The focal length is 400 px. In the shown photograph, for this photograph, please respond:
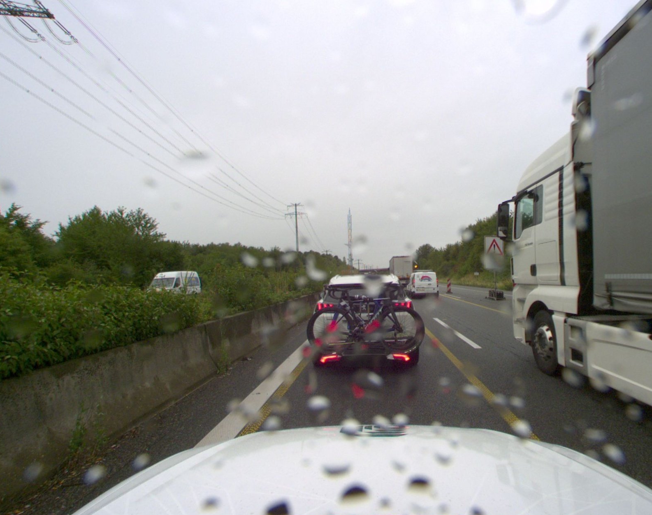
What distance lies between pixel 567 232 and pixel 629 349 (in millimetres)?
1780

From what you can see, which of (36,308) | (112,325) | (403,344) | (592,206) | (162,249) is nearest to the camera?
(36,308)

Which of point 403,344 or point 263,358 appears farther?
point 263,358

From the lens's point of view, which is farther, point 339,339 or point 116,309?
point 339,339

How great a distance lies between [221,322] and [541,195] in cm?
566

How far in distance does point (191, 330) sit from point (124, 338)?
1.55 m

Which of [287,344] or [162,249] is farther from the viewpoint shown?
[162,249]

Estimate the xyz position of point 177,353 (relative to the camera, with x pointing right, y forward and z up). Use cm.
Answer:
(-198, 560, -130)

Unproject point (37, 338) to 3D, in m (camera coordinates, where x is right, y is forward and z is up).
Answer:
(-2.26, 3.39, -0.64)

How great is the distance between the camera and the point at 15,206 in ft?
129

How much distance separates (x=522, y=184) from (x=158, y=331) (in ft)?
19.8

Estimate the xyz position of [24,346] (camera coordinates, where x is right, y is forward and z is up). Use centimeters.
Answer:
(-228, 329, -68)

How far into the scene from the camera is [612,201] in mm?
3876

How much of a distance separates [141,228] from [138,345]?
1646 inches

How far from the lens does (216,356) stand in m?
6.60

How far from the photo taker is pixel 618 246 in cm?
380

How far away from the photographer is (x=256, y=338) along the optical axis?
8.92 metres

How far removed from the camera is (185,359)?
5.79m

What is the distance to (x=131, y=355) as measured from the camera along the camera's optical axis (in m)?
4.65

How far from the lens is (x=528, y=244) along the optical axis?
6.18 meters

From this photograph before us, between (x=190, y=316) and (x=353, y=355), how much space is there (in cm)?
252

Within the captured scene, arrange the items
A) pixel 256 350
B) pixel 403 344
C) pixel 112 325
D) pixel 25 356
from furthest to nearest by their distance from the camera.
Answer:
pixel 256 350
pixel 403 344
pixel 112 325
pixel 25 356

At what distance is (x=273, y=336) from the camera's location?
32.3 feet
